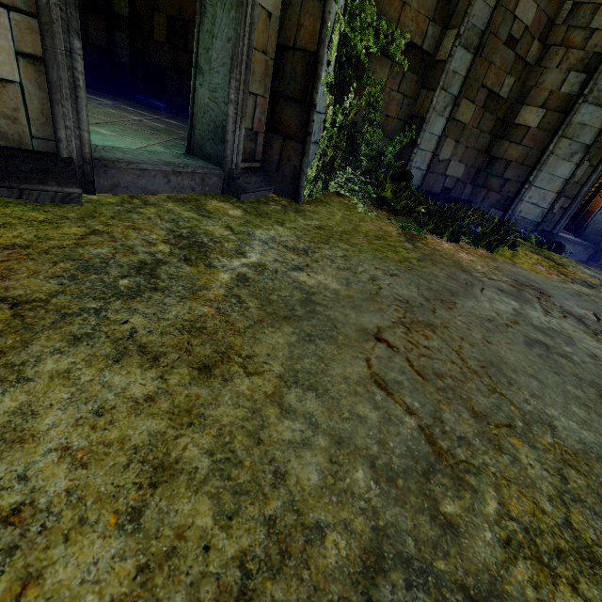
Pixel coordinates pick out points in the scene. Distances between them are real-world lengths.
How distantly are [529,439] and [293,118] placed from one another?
457cm

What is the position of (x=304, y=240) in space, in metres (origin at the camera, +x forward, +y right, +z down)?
(3.59, 0.04, -0.72)

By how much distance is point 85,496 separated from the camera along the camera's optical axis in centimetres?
94

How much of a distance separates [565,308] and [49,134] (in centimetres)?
600

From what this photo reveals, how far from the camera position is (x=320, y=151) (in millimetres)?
4781

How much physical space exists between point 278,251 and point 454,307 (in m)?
1.83

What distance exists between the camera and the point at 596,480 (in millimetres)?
1589

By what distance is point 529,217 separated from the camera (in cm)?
835

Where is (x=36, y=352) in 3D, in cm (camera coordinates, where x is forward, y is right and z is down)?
(131, -115, 22)

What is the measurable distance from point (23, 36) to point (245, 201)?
8.05 ft

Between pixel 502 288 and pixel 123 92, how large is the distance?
11721mm

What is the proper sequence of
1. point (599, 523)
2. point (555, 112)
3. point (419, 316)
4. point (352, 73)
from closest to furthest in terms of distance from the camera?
point (599, 523) → point (419, 316) → point (352, 73) → point (555, 112)

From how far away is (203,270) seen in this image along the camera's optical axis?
2393mm

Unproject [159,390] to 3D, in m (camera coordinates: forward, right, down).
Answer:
(1.30, -0.61, 0.39)

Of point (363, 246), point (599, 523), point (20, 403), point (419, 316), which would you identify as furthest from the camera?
point (363, 246)

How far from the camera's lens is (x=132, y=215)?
9.59 feet

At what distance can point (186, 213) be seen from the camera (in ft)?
11.0

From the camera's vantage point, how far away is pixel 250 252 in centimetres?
292

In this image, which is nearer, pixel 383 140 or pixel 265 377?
pixel 265 377

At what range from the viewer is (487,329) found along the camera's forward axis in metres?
2.71

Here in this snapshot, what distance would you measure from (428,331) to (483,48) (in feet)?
27.1

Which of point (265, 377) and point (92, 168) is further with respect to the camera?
point (92, 168)

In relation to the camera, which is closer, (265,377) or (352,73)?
(265,377)
